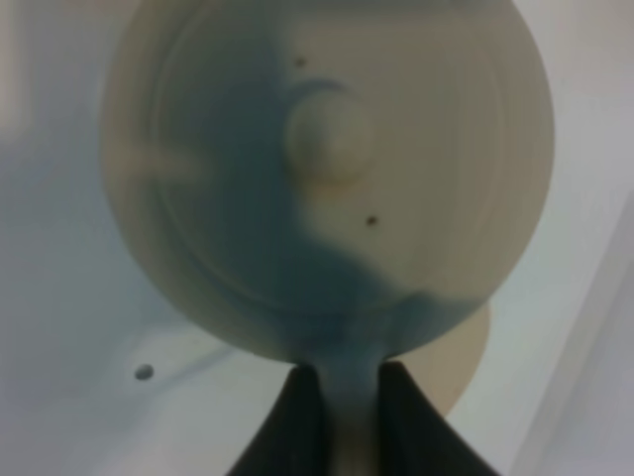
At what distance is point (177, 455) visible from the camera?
242 mm

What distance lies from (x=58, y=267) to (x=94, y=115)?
1.75 inches

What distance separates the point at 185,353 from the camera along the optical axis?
8.54 inches

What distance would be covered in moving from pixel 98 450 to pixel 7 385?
4.9 centimetres

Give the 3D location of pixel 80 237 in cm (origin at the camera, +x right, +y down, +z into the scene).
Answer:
(-6.6, 0.0, 16.9)

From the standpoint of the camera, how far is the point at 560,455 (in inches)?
19.62

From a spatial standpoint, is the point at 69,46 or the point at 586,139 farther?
the point at 586,139

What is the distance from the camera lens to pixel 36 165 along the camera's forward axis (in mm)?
152

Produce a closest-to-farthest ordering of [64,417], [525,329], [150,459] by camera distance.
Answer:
1. [64,417]
2. [150,459]
3. [525,329]

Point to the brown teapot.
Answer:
[326,199]

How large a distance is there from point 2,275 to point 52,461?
0.077 m

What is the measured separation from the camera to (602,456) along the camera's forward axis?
0.474 meters

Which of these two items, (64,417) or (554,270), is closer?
(64,417)

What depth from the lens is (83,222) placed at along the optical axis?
16.8 cm

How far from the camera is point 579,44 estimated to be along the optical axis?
0.287m

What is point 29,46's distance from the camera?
139 mm

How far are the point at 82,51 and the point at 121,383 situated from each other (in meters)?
0.110

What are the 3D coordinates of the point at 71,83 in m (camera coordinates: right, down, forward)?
(-0.060, -0.038, 0.149)
